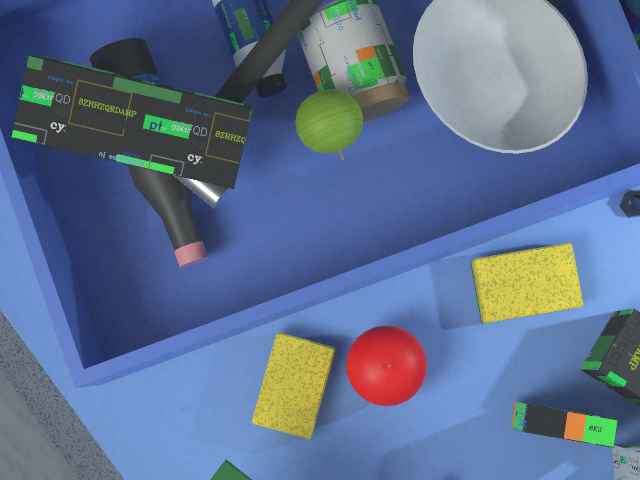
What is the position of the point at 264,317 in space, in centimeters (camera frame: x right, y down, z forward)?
(-5.1, 7.1, 102.0)

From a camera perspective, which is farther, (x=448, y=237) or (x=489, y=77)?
(x=489, y=77)

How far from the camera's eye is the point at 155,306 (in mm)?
1139

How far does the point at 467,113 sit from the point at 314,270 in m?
0.222

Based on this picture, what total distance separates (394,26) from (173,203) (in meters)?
0.300

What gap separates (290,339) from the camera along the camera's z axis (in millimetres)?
1111

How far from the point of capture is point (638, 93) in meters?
1.052

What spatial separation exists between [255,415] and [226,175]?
0.827ft

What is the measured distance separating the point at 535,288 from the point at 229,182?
332 mm

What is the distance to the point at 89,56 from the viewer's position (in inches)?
45.95

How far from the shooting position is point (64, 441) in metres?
2.025

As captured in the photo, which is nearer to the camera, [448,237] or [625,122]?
[448,237]

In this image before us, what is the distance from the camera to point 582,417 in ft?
3.454

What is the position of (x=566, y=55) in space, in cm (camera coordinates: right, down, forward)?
(24.5, -18.3, 110.6)

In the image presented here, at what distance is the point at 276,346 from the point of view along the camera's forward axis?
1110mm

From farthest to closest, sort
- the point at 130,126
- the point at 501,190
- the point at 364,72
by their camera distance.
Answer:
1. the point at 501,190
2. the point at 364,72
3. the point at 130,126

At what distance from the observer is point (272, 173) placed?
1.153m
